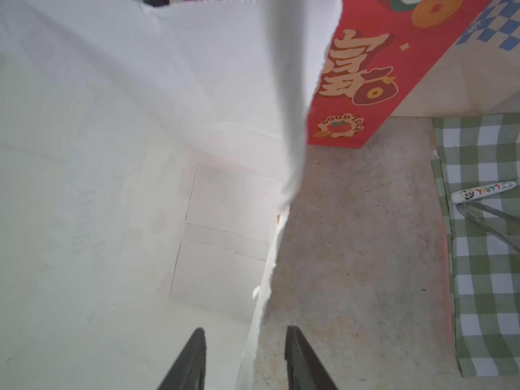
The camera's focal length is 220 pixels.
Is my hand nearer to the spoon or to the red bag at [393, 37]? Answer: The red bag.
